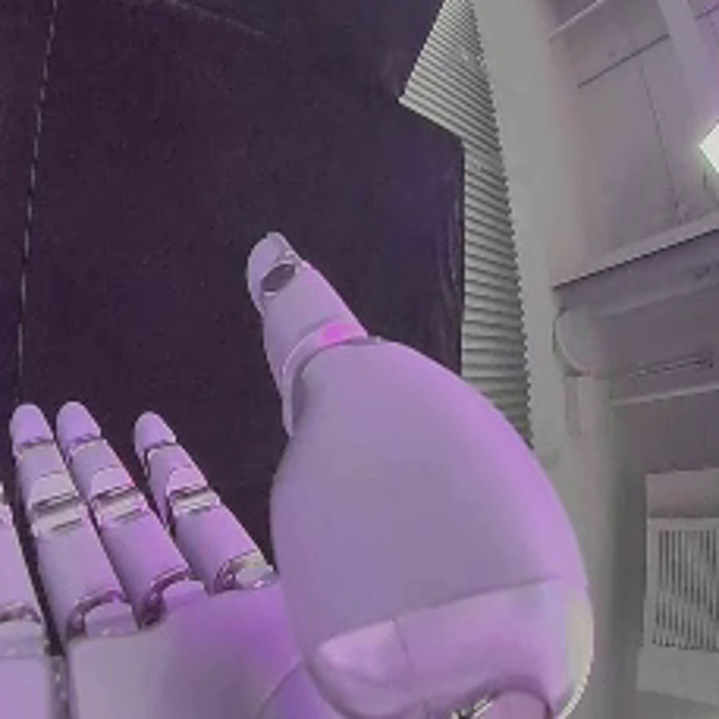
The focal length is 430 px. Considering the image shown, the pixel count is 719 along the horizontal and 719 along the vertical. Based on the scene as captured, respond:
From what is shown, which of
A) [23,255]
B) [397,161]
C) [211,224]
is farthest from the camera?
[397,161]

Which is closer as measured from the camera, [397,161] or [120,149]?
[120,149]

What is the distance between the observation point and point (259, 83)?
84.6cm

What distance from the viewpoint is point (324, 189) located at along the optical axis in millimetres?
942

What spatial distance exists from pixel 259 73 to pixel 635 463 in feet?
6.50

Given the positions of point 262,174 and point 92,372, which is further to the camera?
point 262,174

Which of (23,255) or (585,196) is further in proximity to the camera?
(585,196)

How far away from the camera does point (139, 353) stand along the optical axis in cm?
70.8

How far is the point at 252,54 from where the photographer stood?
32.94 inches

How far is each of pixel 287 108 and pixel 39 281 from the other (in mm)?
608

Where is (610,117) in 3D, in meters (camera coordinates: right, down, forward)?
(1.477, -1.067, 2.082)

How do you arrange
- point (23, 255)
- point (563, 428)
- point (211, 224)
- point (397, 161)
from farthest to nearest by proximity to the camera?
point (563, 428), point (397, 161), point (211, 224), point (23, 255)

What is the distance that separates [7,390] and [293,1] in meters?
0.89

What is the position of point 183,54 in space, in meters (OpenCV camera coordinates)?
(-0.354, -0.516, 0.744)

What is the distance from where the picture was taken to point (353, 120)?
99.4 cm

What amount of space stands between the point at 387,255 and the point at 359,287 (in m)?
0.11

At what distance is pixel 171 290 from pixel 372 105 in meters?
0.65

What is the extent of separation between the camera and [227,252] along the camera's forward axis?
2.650 ft

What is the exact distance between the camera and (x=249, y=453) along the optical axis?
833 millimetres

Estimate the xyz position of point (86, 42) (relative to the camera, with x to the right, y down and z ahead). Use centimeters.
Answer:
(-52.4, -50.8, 62.5)

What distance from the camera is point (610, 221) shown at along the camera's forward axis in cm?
198.5

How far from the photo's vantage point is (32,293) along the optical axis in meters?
0.59

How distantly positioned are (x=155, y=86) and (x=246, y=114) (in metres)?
0.20
